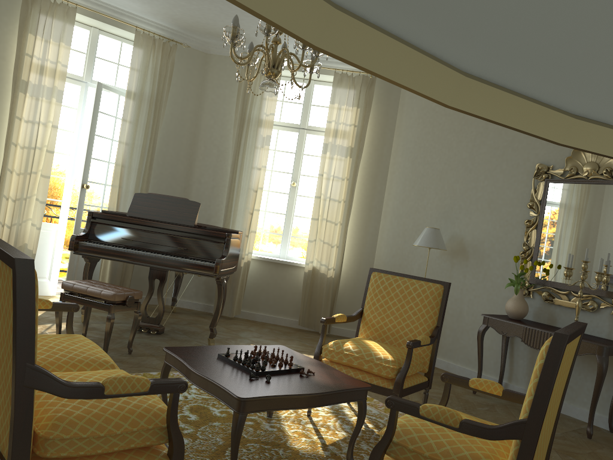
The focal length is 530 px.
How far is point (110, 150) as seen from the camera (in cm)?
677

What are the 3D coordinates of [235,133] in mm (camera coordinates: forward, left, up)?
(7009, 937, 1268)

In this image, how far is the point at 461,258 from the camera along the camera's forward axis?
596 centimetres

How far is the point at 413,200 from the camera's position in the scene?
260 inches

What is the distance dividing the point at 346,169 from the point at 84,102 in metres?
3.43

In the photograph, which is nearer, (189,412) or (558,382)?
(558,382)

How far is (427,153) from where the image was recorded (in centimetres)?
653

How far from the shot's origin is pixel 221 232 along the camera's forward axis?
17.8 feet

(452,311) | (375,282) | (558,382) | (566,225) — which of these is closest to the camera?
(558,382)

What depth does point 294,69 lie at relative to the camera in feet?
10.4

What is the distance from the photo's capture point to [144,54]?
6.58 m

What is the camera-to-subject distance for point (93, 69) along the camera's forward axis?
6678 millimetres

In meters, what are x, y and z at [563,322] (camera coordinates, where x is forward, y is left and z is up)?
(5.02, -2.42, -0.87)

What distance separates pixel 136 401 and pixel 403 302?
242 cm

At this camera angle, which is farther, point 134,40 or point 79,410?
point 134,40

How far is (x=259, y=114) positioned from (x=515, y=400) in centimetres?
531

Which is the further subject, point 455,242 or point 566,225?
point 455,242

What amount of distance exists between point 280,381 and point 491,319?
9.58 feet

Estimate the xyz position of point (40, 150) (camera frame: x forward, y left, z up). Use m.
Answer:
(5.98, 3.00, 0.90)

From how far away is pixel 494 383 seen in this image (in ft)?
8.32

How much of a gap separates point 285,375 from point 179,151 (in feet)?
16.1

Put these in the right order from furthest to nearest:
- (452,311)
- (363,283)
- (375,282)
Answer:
(363,283)
(452,311)
(375,282)

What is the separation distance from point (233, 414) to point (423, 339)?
5.05ft
